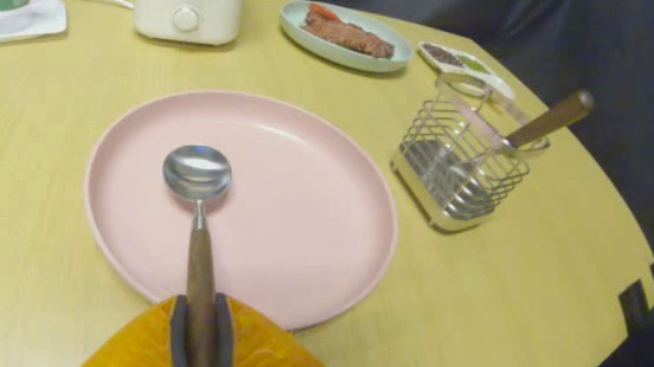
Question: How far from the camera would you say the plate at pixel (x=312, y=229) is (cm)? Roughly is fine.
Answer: 25 centimeters.

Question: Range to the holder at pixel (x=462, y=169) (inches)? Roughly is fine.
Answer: 11 inches.

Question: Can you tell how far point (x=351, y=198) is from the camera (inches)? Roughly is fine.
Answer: 11 inches.

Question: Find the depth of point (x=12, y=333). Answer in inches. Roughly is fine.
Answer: 5 inches.

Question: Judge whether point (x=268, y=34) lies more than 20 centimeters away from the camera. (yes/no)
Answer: Yes.

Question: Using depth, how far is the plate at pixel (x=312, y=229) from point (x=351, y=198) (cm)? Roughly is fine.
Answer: 4 centimeters.

